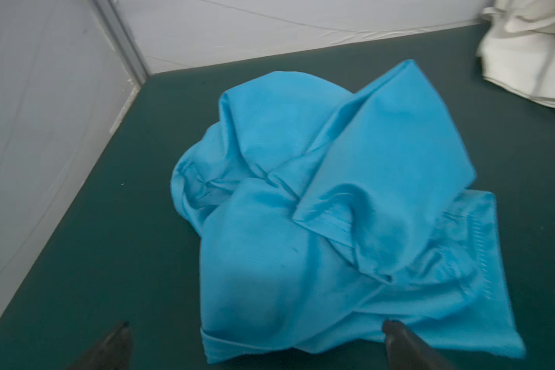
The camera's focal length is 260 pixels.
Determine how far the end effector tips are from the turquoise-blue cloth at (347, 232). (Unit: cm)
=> 12.4 cm
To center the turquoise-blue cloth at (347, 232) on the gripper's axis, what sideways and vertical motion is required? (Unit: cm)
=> right 6.9 cm and down 2.4 cm
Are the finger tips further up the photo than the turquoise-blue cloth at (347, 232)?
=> no
